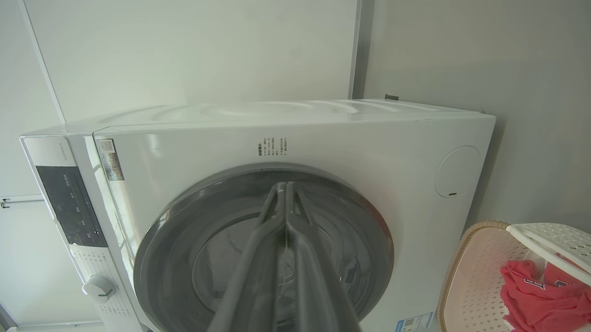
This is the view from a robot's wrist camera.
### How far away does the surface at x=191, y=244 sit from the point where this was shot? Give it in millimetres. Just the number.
417

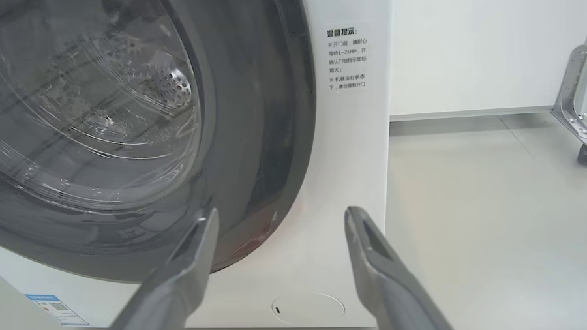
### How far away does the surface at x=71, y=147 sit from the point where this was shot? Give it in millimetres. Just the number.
388

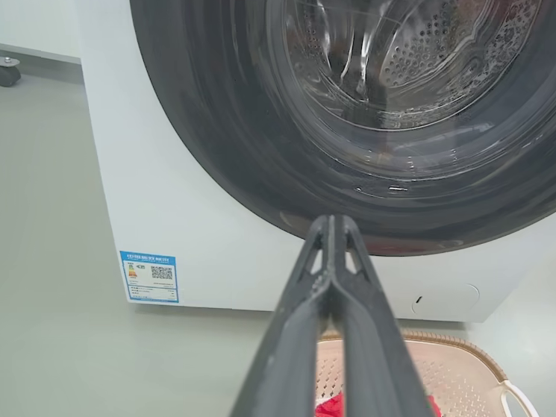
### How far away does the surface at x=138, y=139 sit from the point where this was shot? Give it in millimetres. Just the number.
395

